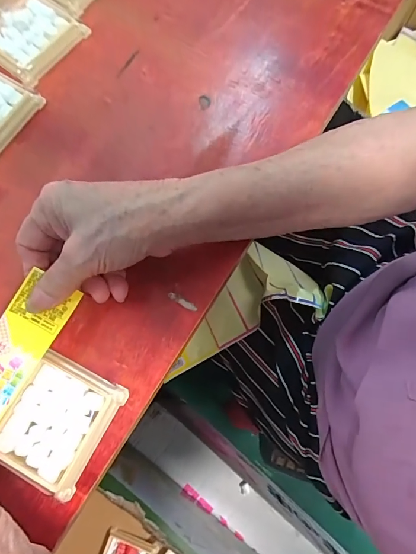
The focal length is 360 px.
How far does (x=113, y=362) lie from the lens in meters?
0.258

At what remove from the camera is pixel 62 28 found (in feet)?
1.092

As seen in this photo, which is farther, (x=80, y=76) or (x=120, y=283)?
(x=80, y=76)

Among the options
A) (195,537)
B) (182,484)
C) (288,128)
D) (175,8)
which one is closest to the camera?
(288,128)

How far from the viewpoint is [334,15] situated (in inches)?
13.39

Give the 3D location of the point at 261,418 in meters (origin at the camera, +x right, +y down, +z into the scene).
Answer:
(0.067, 0.176, 0.428)

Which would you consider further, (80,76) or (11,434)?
(80,76)

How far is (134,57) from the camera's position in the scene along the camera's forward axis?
0.336 meters

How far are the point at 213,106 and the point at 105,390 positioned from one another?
9.76 inches

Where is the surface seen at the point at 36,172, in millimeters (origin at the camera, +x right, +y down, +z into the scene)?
(-142, -85, 309)

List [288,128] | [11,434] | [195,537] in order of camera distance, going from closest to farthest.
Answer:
1. [11,434]
2. [288,128]
3. [195,537]

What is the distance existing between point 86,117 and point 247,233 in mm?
188

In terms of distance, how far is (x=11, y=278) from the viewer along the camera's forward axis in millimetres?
283

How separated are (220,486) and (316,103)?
1.807 feet

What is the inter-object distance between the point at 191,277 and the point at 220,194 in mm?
77

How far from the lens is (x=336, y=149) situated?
9.25 inches

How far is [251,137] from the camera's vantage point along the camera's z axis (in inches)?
11.99

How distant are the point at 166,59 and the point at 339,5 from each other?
16.8 centimetres

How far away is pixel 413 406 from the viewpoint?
0.742ft

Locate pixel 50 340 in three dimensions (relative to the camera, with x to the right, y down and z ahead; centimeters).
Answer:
(-10.6, 4.4, 24.3)

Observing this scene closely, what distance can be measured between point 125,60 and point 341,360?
0.332 m

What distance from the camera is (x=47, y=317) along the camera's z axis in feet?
0.806

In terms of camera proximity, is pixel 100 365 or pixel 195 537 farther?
pixel 195 537
